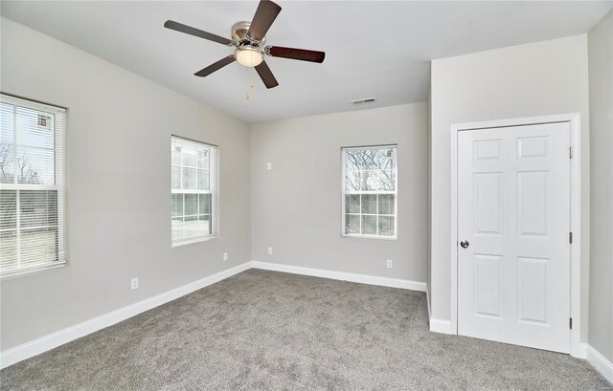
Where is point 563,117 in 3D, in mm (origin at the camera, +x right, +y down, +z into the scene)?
(2169, -662, 2359)

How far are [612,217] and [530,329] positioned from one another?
1139 millimetres

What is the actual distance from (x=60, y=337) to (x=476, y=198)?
3.96 m

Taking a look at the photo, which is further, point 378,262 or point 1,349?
point 378,262

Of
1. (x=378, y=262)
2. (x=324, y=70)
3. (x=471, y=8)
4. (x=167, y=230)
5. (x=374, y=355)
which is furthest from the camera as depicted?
(x=378, y=262)

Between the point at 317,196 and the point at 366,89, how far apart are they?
1.85 m

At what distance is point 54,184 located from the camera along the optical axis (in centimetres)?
251

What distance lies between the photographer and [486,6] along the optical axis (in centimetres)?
197

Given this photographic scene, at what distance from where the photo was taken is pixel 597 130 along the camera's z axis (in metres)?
2.21

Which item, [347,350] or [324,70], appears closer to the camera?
[347,350]

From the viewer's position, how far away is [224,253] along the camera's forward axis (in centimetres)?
448

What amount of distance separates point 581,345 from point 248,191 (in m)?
4.53

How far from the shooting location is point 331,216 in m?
4.55

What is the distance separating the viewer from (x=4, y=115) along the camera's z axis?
223cm

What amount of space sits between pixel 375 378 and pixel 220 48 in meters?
3.00

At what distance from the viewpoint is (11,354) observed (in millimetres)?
2160

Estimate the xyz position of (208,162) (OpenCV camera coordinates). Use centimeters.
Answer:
(-152, -52, 434)

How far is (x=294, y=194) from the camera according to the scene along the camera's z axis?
15.8ft

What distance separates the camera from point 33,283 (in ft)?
7.54

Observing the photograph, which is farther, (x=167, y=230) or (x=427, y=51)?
(x=167, y=230)

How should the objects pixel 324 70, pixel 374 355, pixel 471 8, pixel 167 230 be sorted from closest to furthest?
pixel 471 8 < pixel 374 355 < pixel 324 70 < pixel 167 230

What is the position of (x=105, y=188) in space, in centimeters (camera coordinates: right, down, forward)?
(-204, -7, 284)

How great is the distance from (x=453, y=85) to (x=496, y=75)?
0.35m
